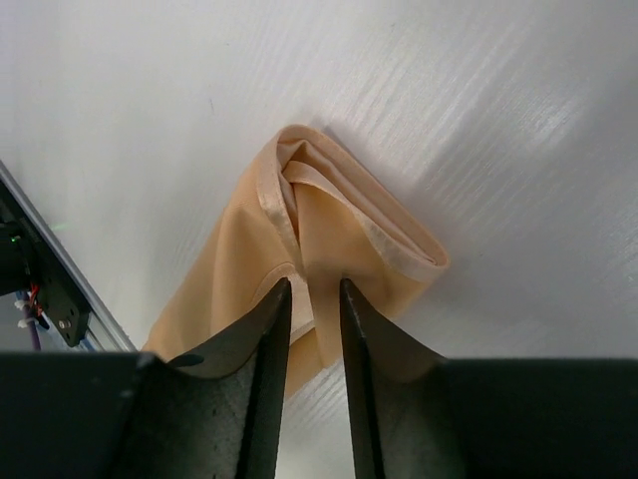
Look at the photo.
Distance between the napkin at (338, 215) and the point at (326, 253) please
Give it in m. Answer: It's about 0.015 meters.
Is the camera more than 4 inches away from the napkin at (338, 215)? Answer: yes
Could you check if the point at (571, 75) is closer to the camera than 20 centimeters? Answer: yes
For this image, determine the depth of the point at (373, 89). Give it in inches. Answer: About 5.5 inches from the camera.
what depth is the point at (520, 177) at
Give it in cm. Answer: Close to 11.9 centimeters.
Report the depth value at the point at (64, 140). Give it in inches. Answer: Looks like 11.2 inches.
